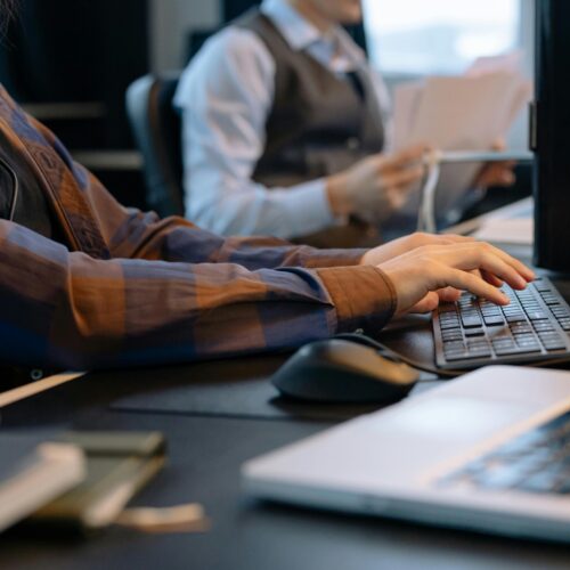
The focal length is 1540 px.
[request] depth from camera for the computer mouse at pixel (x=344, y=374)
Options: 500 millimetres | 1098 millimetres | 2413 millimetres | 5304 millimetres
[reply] 1098 millimetres
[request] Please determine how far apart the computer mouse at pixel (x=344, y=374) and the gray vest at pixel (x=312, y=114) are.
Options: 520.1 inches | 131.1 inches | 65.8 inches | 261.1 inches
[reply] 65.8 inches
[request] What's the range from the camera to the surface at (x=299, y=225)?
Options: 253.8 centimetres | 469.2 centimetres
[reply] 253.8 centimetres
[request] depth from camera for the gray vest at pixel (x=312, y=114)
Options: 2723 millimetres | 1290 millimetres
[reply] 2723 millimetres
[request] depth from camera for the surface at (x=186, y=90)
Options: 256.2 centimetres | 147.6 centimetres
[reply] 256.2 centimetres
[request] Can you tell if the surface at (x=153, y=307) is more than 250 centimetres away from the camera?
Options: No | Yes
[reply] No
